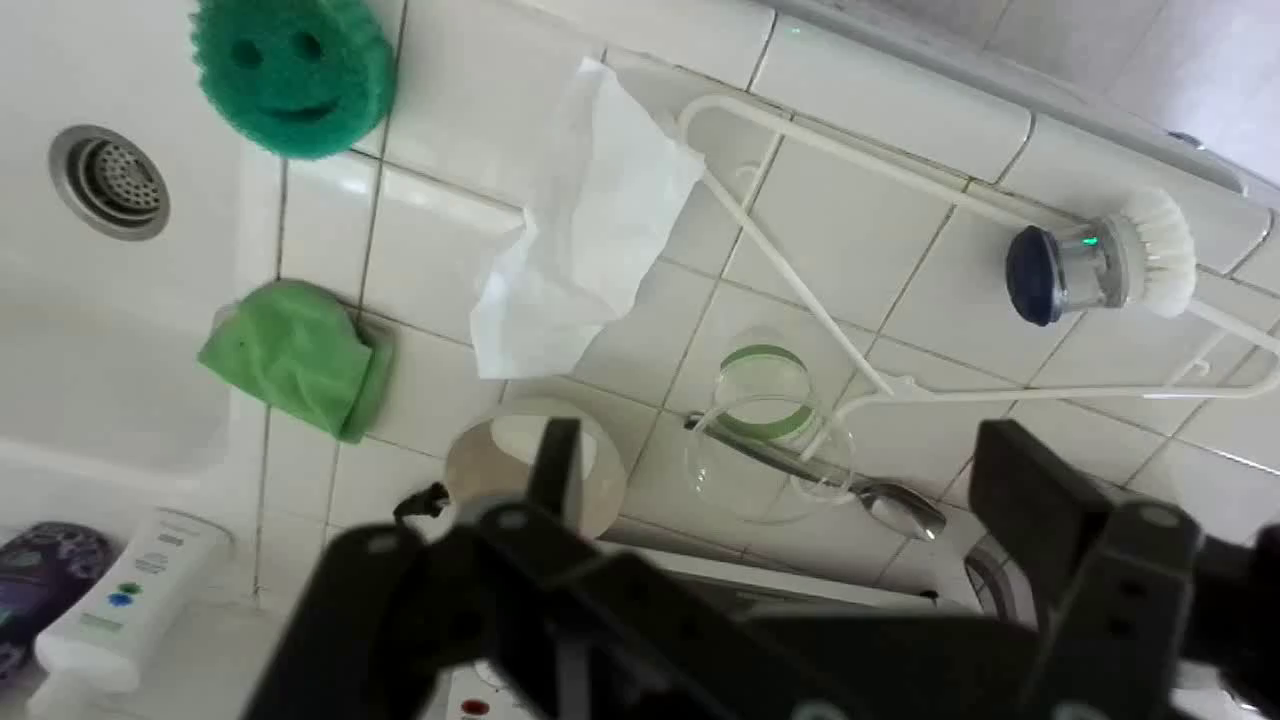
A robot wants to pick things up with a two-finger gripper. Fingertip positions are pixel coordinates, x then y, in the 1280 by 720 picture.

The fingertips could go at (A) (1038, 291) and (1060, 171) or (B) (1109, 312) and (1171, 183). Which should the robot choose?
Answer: B

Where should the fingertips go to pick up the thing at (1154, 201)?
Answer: [[1098, 315], [1120, 197]]

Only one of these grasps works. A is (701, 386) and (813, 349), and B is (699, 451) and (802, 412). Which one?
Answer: A

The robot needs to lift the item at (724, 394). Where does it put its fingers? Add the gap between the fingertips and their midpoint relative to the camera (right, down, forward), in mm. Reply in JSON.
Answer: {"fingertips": [[699, 375], [827, 366]], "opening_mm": 86, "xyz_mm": [81, 6, 497]}

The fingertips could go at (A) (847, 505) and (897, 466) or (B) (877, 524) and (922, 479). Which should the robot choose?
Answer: B

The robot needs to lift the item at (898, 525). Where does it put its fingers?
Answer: [[873, 527], [931, 477]]

